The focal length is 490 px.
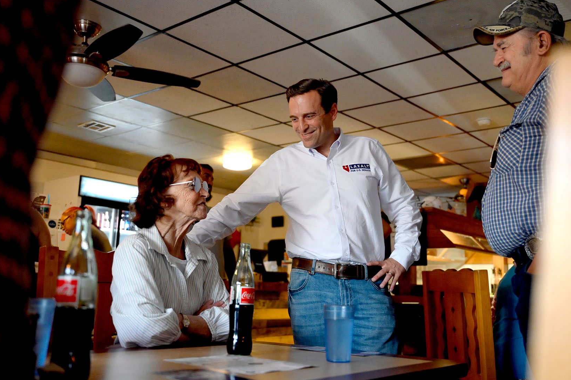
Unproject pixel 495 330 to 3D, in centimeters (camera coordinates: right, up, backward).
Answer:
(82, -55, -193)

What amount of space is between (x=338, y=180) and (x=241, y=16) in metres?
1.90

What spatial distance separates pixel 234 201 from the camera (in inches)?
82.6

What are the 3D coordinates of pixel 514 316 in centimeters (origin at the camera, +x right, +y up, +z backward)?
(84, -47, -182)

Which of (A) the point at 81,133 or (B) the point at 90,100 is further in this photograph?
(A) the point at 81,133

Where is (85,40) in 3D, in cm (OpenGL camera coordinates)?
(-151, 113, -363)

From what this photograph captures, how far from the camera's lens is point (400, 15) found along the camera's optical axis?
3366 millimetres

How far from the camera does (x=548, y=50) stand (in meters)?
1.57

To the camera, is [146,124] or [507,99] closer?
[507,99]

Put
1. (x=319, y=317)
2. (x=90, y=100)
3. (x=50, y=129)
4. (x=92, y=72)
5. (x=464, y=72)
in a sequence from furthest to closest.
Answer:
(x=90, y=100), (x=464, y=72), (x=92, y=72), (x=319, y=317), (x=50, y=129)

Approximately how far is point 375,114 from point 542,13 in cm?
380

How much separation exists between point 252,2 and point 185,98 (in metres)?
1.97

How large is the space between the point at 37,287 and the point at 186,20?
244 cm

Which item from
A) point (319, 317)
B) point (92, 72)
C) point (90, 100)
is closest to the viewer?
point (319, 317)

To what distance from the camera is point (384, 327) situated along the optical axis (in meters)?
1.85

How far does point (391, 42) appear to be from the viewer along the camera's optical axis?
3742 mm

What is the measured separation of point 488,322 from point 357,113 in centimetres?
390

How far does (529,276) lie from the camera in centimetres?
133

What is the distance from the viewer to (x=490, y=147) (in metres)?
6.57

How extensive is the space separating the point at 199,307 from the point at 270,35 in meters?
2.49

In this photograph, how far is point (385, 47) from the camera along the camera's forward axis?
12.6 feet

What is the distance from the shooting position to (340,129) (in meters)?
2.16

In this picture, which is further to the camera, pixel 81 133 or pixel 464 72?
pixel 81 133
